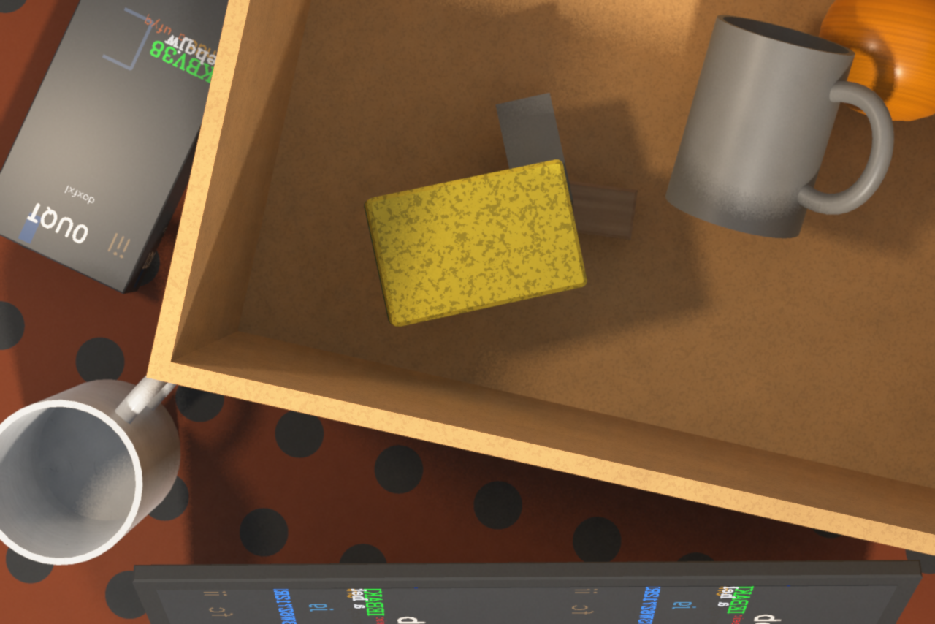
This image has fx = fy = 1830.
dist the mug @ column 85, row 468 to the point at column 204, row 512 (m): 0.066
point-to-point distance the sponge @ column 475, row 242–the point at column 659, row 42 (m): 0.169
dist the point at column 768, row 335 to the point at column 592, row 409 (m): 0.100
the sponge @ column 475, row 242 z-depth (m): 0.858
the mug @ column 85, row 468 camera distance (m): 0.956
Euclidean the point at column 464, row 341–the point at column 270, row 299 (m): 0.103
